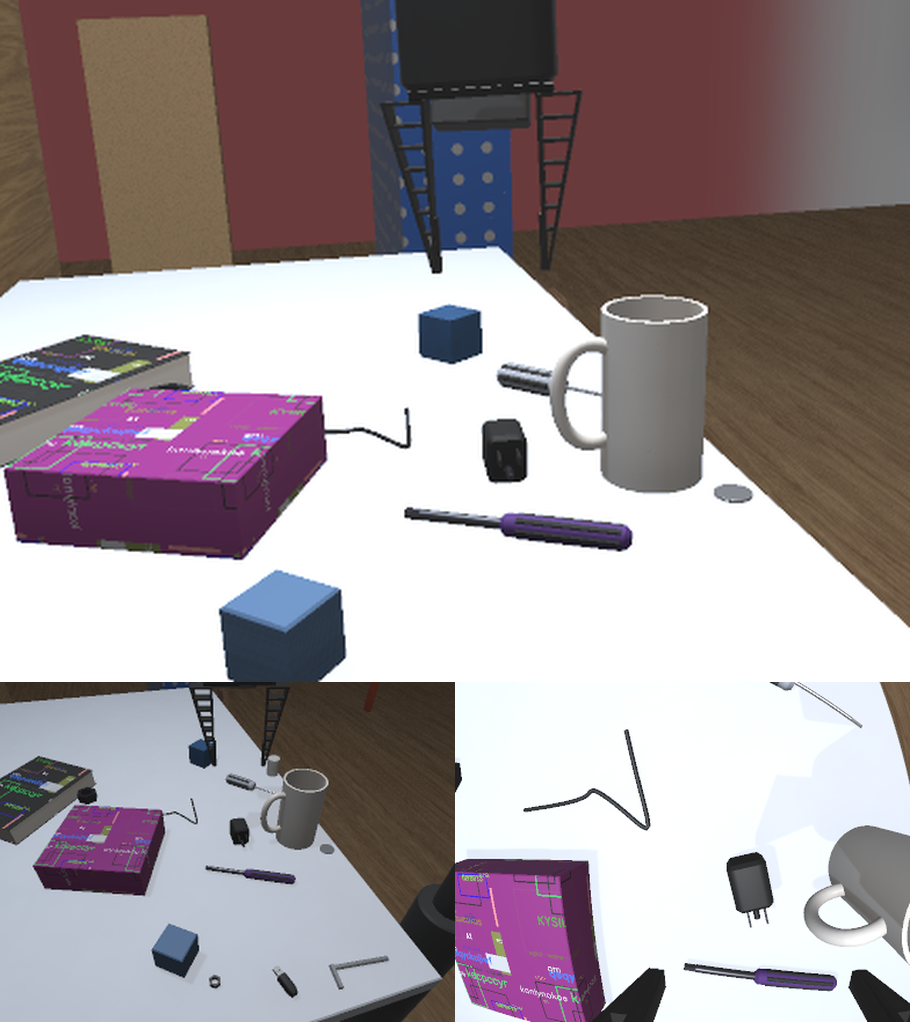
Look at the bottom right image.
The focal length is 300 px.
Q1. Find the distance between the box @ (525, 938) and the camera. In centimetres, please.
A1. It's 21.1 centimetres away.

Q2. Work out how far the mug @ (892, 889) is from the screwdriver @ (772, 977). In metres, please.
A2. About 0.142 metres.

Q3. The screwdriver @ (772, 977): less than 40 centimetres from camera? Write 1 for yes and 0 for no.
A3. 1

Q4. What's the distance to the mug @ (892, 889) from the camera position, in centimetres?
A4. I'd say 12.0 centimetres.

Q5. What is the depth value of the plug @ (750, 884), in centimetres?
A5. It's about 19.4 centimetres away.

